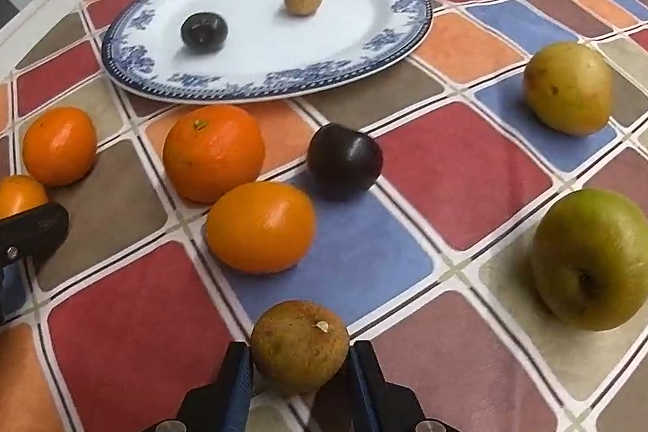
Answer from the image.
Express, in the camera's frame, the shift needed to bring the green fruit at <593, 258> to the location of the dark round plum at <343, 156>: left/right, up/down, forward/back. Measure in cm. left by 7.5; up by 3.7; forward by 4.5
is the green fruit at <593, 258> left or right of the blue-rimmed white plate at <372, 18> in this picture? right
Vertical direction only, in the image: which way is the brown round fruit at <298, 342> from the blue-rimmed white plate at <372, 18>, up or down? down
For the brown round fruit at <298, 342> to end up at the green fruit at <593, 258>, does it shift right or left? right
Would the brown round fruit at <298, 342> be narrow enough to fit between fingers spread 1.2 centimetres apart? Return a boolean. false
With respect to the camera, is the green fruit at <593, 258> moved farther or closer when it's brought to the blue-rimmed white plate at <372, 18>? farther
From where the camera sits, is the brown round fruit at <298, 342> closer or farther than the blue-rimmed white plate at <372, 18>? closer
